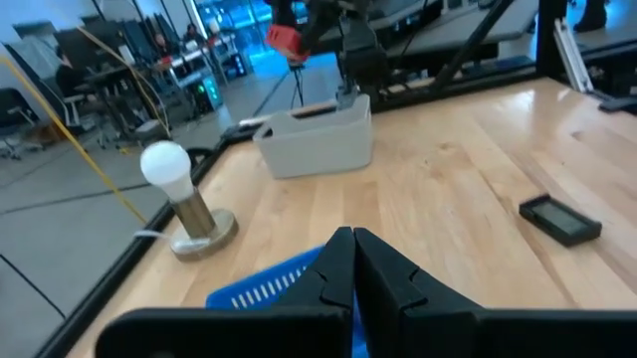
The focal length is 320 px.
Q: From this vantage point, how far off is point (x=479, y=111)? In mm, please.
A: Around 607 mm.
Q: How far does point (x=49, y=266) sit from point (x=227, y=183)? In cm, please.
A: Around 233.0 cm, point to point.
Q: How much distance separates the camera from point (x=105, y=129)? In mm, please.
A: The camera is 4537 mm from point (x=105, y=129).
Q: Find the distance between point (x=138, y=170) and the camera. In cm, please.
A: That's 339.0 cm.
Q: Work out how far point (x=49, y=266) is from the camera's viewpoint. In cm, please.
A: The depth is 215.3 cm.
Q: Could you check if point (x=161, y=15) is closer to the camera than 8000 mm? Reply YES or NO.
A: YES
